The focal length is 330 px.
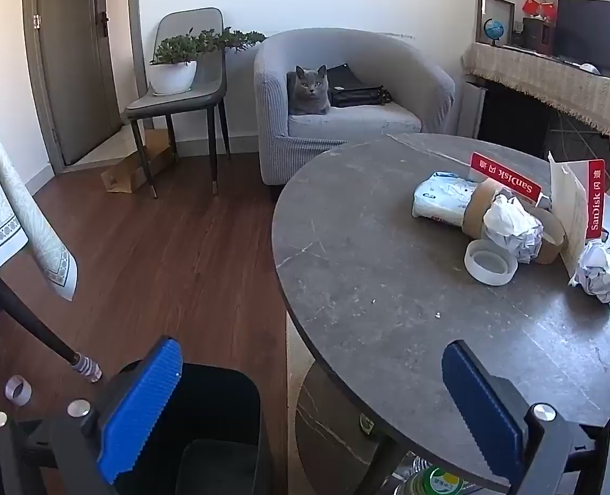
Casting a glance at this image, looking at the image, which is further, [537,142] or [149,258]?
[537,142]

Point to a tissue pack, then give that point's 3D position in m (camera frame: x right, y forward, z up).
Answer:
(443, 194), at (0.115, 0.253, 0.044)

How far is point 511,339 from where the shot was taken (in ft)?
0.525

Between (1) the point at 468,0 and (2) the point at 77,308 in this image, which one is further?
(1) the point at 468,0

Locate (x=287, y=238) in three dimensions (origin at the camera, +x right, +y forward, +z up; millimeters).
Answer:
(-13, 241, 7)

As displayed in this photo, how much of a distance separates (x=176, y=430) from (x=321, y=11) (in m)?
1.708

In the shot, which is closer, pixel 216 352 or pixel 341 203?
pixel 341 203

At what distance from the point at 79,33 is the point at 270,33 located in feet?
5.215

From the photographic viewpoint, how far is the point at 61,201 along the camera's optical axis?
1.415 m

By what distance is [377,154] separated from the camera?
0.368m

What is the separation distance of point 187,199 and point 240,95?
2.060ft

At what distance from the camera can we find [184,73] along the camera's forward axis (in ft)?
3.823

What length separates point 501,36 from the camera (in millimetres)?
1234

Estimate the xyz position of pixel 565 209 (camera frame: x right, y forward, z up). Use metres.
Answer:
(0.212, 0.204, 0.031)

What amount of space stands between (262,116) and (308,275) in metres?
0.939

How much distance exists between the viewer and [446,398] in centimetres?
13.6

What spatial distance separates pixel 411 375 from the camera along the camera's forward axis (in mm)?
149

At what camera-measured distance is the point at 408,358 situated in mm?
157
